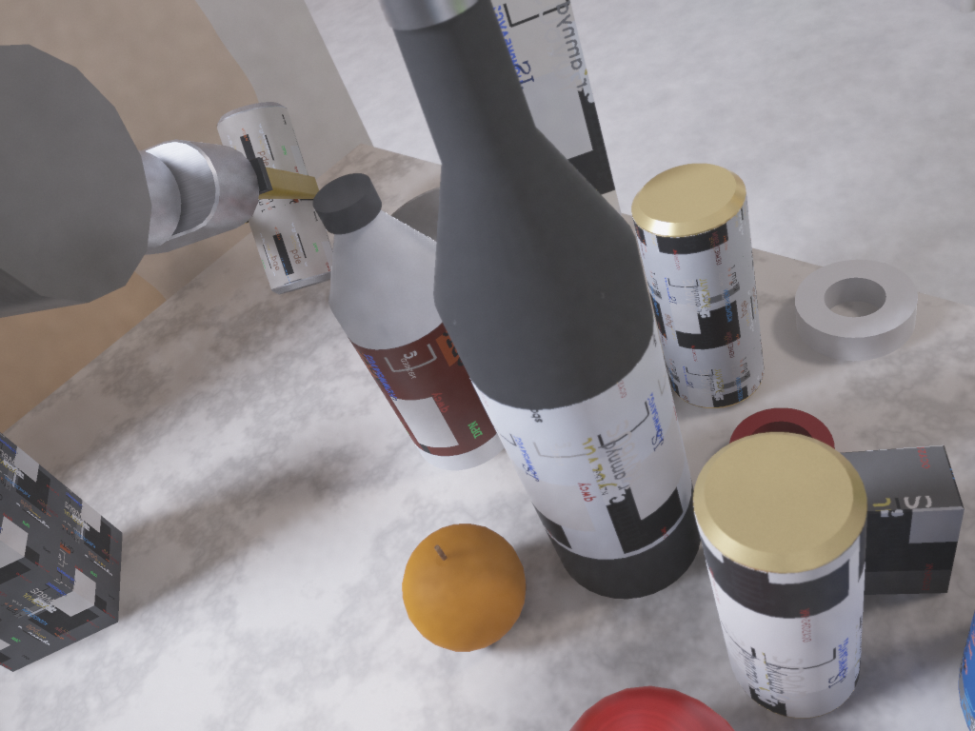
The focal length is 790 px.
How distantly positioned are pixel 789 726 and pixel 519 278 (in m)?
0.226

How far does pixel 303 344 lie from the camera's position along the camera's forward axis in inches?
23.95

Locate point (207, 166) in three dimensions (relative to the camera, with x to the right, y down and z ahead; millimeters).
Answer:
(-152, -108, 428)

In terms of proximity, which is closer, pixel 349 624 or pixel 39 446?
pixel 349 624

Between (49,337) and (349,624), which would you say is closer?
(349,624)

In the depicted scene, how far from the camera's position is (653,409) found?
1.008 feet

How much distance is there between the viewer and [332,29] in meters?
2.806

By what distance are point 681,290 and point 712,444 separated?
9.8cm

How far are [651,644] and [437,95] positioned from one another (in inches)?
10.59

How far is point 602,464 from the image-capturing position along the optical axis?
0.309 metres

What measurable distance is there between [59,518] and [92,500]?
0.097 metres

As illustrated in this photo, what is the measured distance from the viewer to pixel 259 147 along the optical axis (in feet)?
1.854

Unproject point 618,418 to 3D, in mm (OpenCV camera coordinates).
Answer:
(49, 20, 295)

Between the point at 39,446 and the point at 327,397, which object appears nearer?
the point at 327,397

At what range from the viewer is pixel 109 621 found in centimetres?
47.5

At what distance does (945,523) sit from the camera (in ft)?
1.000

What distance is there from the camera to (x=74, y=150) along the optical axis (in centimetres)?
32.1
